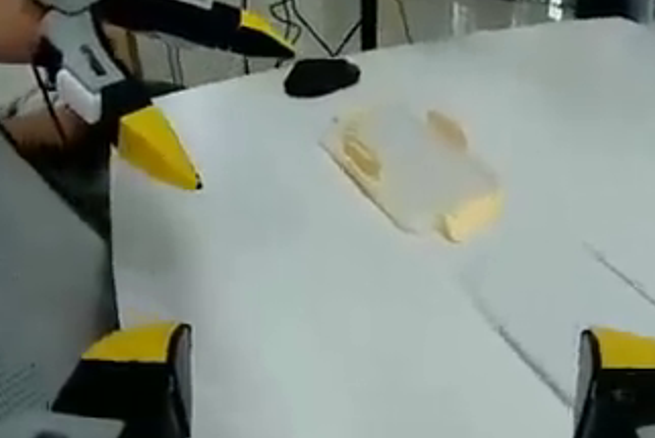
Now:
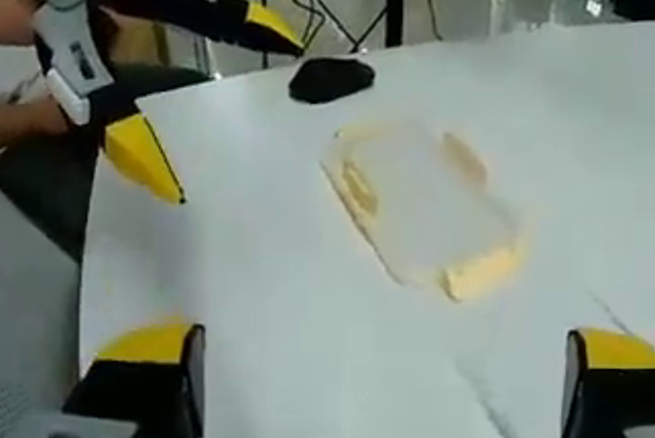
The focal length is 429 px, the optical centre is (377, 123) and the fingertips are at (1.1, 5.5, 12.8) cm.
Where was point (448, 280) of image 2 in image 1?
[446, 224]
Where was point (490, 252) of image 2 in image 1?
[475, 199]
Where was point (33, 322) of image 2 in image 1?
[69, 298]
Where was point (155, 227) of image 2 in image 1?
[178, 208]
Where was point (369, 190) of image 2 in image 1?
[372, 157]
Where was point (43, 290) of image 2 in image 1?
[75, 267]
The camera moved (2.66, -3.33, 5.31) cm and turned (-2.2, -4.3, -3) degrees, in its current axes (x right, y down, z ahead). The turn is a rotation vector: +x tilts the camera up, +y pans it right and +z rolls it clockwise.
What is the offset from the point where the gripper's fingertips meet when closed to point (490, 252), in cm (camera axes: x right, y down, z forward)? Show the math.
Match in image 1: (475, 199)
Lens distortion: small
Corrected for the turn = (475, 199) rotated by (2.2, 4.3, 3) degrees = (505, 189)
Disparity in y = 189 - 252 = -63 px
Pixels from centre = 189 - 123 = 66 px
Depth = (focal length × move down - pixels from centre × move ahead) / disparity = (429 × (-3.33) - 66 × 5.31) / (-63) = (-1428.57 - 350.46) / (-63) = -1779.03 / (-63) = 28.2 cm
Right of the camera ≈ 7.9 cm
Down from the camera ≈ 9.0 cm
From the fingertips = (right, down, depth) - fingertips = (7.9, 9.0, 28.2) - (1.1, 5.5, 12.8) = (6.8, 3.5, 15.4) cm
Between the fingers? no
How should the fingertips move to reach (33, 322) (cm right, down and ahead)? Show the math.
Match in image 1: (69, 298)
Lens distortion: too large to triangulate
Estimated depth ≈ 19.5 cm
Right of the camera ≈ -23.1 cm
Down from the camera ≈ 13.4 cm
From the fingertips = (right, down, depth) - fingertips = (-23.1, 13.4, 19.5) - (1.1, 5.5, 12.8) = (-24.2, 7.9, 6.7) cm
Between the fingers? no
